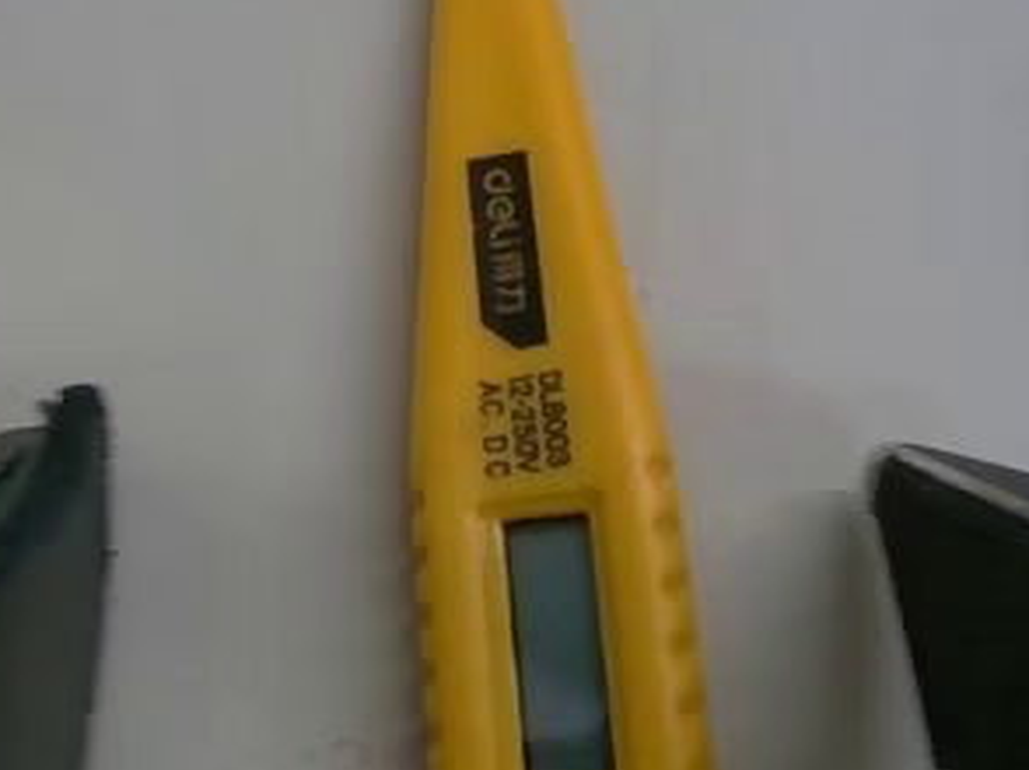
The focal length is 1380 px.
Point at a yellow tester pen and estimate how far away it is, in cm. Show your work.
Position in the image: (544, 614)
Edge pixels: (414, 507), (668, 482)
Span in the image = sqrt((668 - 414)**2 + (507 - 482)**2) = 255 px
Actual span ~ 1.7 cm
Distance from the camera = focal length * actual span / span in the image = 1380 * 1.7 / 255 = 9.2 cm
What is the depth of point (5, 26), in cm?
11.5
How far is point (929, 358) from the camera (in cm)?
10.3
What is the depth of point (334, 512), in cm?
10.3
